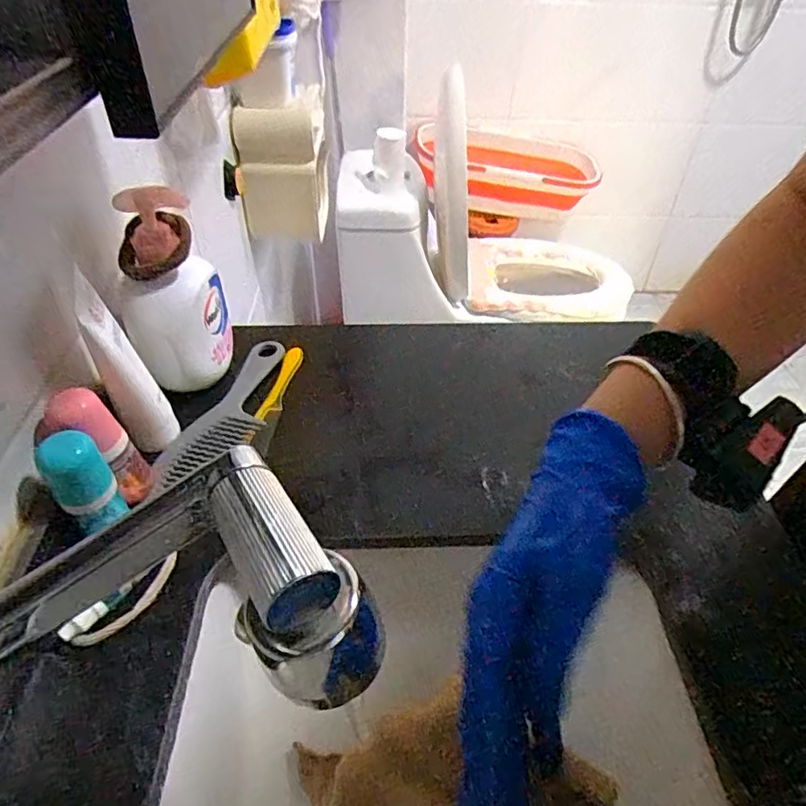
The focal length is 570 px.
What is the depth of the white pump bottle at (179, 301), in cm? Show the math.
Opposite edges: (144, 185), (193, 392)
True size: about 17.5 cm
Apparent size = sqrt((193 - 144)^2 + (392 - 185)^2) = 213 px
Depth = focal length * true size / apparent size = 570 * 17.5 / 213 = 46.8 cm
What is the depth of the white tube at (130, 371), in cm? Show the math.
Opposite edges: (73, 269), (176, 439)
True size: about 14.5 cm
Apparent size = sqrt((176 - 73)^2 + (439 - 269)^2) = 199 px
Depth = focal length * true size / apparent size = 570 * 14.5 / 199 = 41.5 cm
